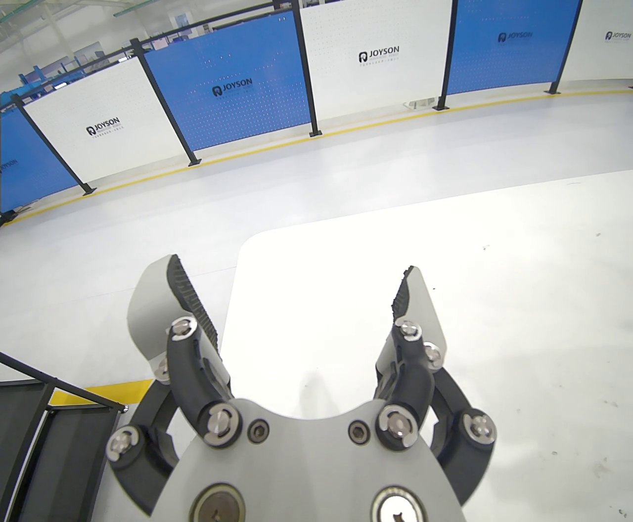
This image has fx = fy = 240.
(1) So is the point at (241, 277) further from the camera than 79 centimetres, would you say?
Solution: No
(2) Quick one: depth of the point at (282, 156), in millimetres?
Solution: Around 2360 millimetres
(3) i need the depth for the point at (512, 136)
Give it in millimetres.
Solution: Around 1925 millimetres
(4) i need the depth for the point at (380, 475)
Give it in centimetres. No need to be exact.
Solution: Around 5 centimetres
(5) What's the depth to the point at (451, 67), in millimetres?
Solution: Around 2239 millimetres
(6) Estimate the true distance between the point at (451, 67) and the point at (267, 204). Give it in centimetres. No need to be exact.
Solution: Around 238 centimetres
